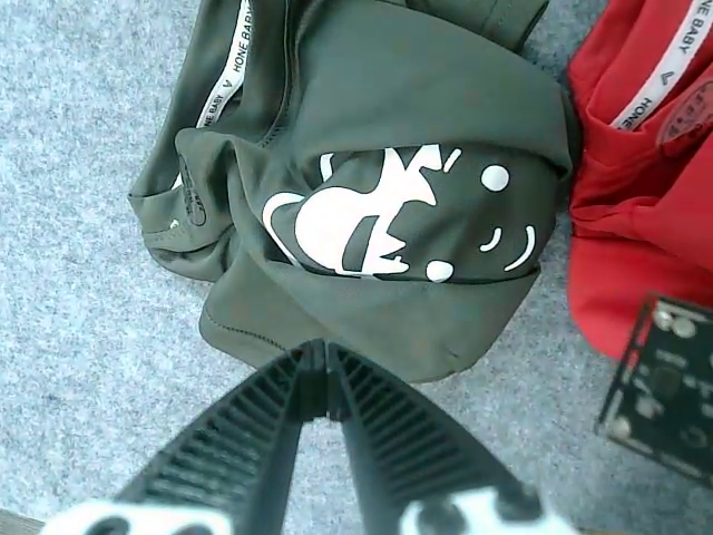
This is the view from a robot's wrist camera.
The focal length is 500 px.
Seen from the camera, of point x=703, y=117 and point x=29, y=390 the further one is point x=29, y=390.
Comparing point x=323, y=127 with point x=497, y=362, the nearer to the camera is point x=323, y=127.
Out of point x=435, y=295 and point x=198, y=235, the one further from the camera is point x=198, y=235.
